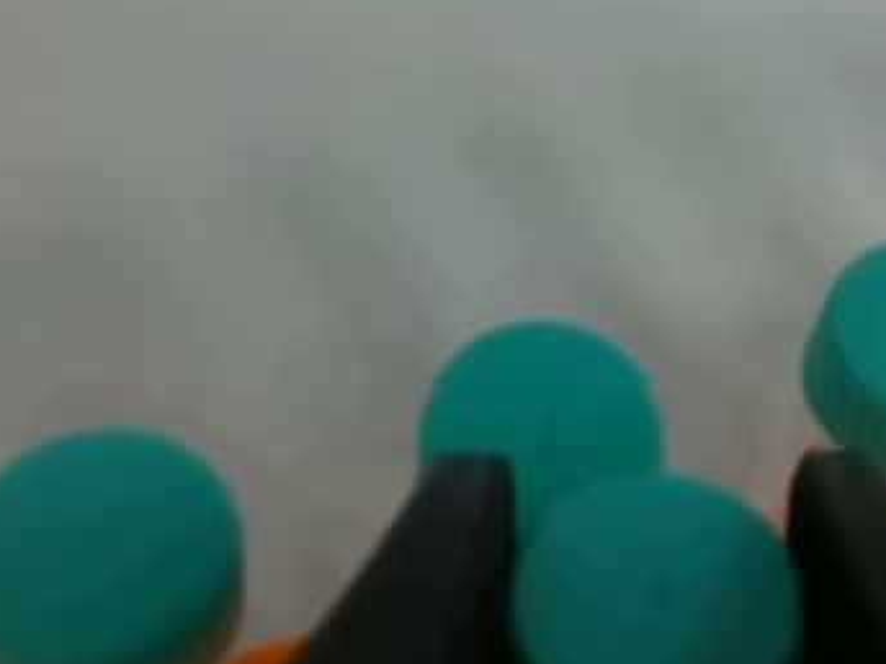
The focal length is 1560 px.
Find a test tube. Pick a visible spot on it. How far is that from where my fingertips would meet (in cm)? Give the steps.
Where the fingertips would meet: pixel (654, 566), depth ≈ 12.4 cm
Test tube: pixel (650, 585), depth ≈ 10.6 cm
Ahead = object depth - fingertip depth = 10.6 - 12.4 = -1.8 cm
Right of the fingertips ≈ -0.1 cm
Down from the fingertips ≈ -0.3 cm
Straight-line distance = √(ahead² + right² + down²) = √((-1.8)² + (-0.1)² + (-0.3)²) = 1.8 cm
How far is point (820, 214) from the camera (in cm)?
28.4
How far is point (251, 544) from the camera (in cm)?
22.6
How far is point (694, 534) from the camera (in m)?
0.109
